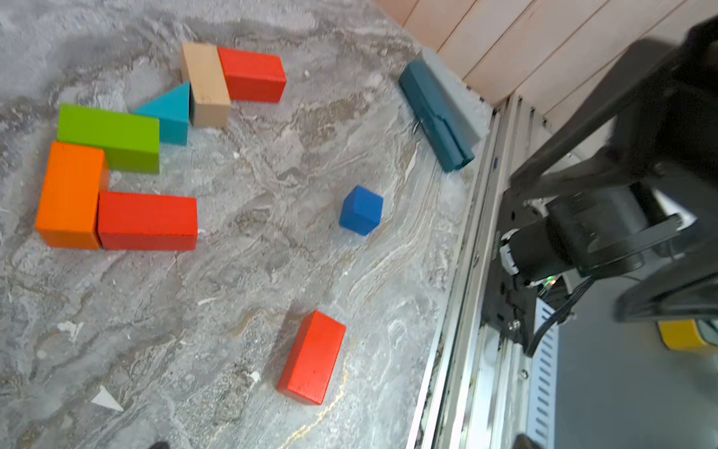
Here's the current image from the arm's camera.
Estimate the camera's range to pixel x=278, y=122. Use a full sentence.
The distance between the lens and pixel x=278, y=122 is 13.7 in.
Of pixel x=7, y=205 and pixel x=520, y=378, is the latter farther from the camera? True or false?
true
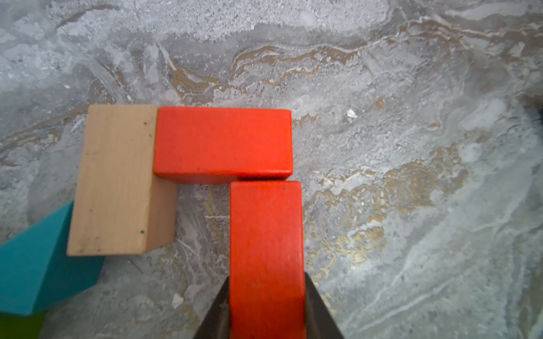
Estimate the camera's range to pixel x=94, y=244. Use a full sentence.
The distance between the lens and pixel x=94, y=244 is 2.8 in.
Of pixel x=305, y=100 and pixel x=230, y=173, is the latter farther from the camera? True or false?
false
